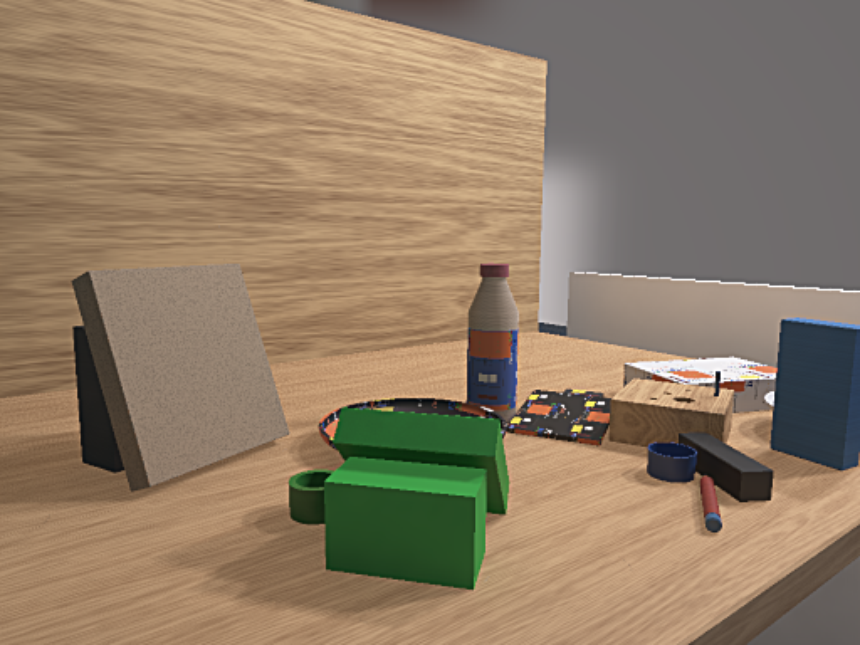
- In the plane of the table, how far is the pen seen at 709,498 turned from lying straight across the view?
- 70°.
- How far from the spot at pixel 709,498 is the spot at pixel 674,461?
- 54 millimetres.
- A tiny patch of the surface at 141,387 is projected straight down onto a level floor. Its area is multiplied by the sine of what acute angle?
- 21°.
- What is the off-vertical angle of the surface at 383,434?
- 44°.
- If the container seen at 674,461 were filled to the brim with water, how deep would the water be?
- 17 millimetres.
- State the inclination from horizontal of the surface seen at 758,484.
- 90°.
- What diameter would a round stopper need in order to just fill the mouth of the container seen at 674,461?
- 36 millimetres.
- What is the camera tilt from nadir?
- 82°.
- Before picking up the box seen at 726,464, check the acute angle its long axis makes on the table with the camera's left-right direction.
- 83°.
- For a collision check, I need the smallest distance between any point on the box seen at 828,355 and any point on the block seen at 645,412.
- 36 millimetres.
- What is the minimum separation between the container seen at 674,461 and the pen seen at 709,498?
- 7 millimetres.
